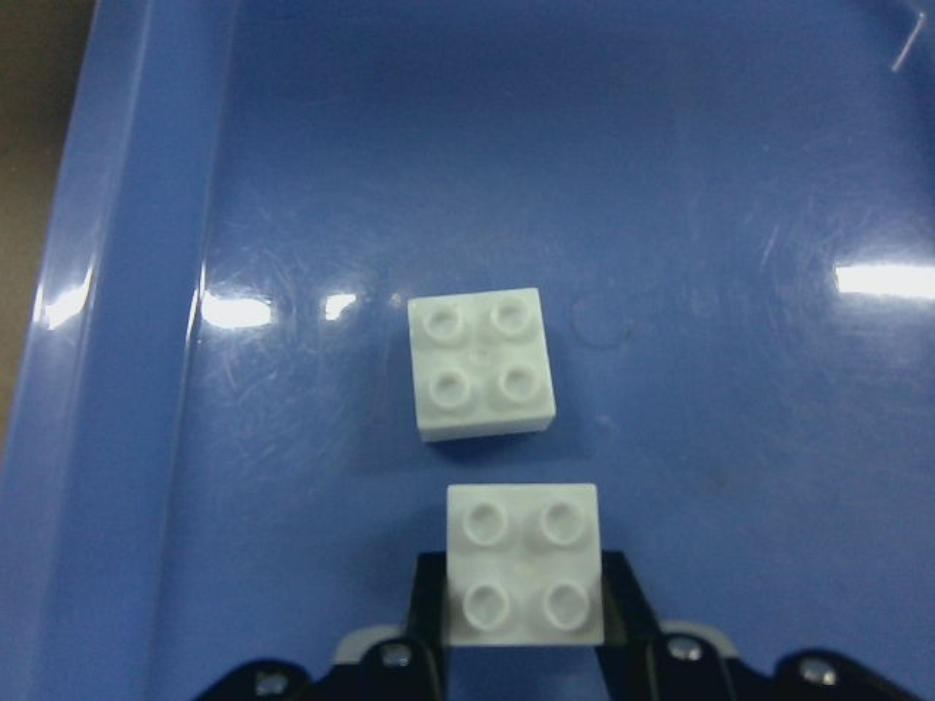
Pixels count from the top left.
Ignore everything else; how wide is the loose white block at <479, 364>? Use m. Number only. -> 0.031
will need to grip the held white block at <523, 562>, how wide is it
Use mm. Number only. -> 32
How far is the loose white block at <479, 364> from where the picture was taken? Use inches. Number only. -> 6.1
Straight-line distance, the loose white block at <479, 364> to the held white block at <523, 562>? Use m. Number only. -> 0.045
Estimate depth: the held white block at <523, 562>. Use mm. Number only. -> 137
